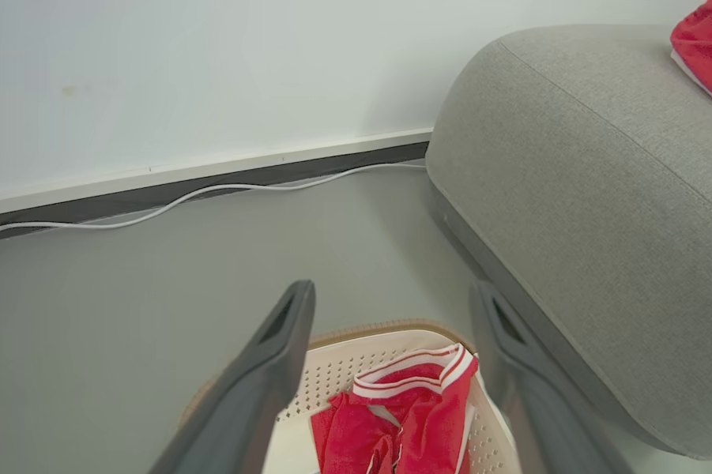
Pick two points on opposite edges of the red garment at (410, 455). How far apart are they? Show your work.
Physical size ~ 16.0 cm
Endpoints: (321, 470), (466, 446)
Size in the image = sqrt((466 - 321)**2 + (470 - 446)**2) = 147 px
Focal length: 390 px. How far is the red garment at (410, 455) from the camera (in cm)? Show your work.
Depth = focal length * physical size / size in the image = 390 * 16.0 / 147 = 42.4 cm
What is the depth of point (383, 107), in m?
0.69
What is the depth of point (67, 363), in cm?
43.7
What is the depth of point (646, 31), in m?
0.52
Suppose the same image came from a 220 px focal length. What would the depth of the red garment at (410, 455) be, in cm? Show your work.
Depth = focal length * physical size / size in the image = 220 * 16.0 / 147 = 23.9 cm
